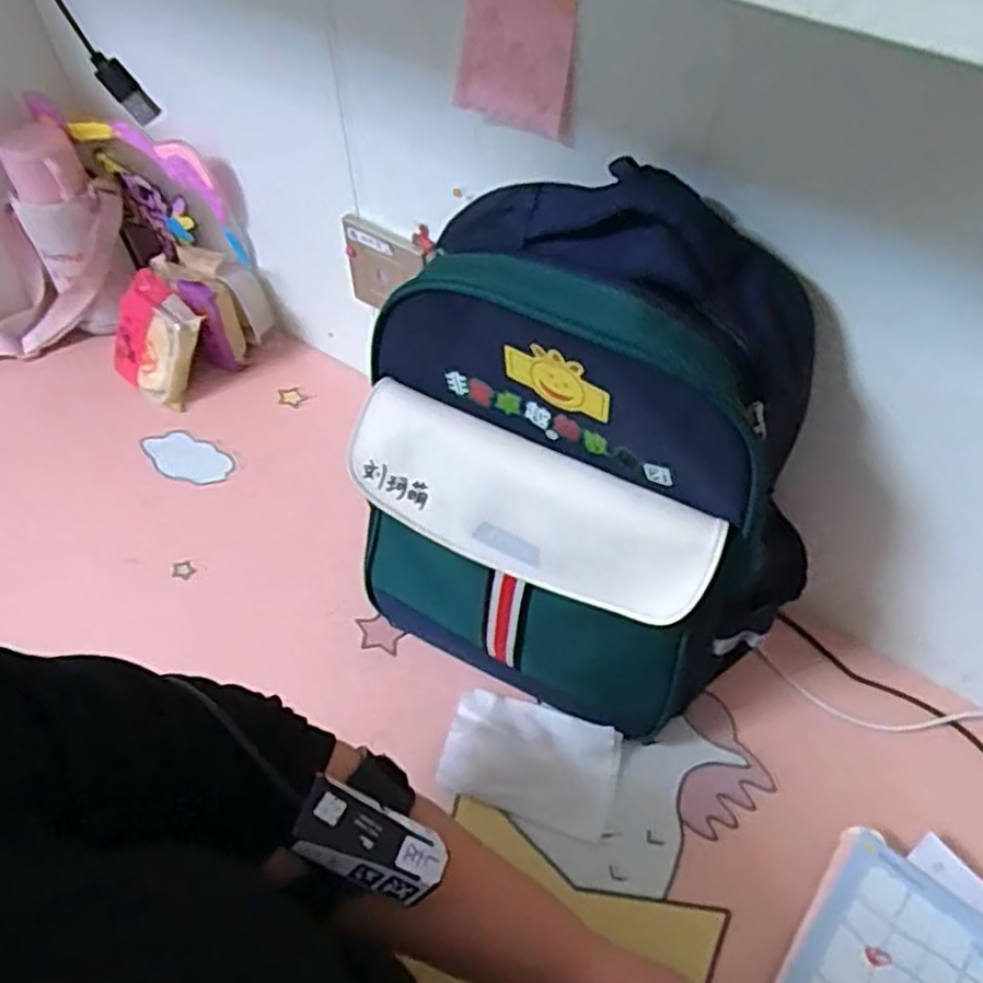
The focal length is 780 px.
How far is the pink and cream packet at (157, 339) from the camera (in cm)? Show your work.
Edges: (140, 269), (180, 410)
Physical size: about 14.8 cm
Apparent size = sqrt((180 - 140)^2 + (410 - 269)^2) = 147 px
Depth = focal length * physical size / apparent size = 780 * 14.8 / 147 = 78.5 cm
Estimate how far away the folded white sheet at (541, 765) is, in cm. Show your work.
Edges: (447, 734), (616, 790)
Physical size: about 13.2 cm
Apparent size = sqrt((616 - 447)^2 + (790 - 734)^2) = 178 px
Depth = focal length * physical size / apparent size = 780 * 13.2 / 178 = 57.8 cm
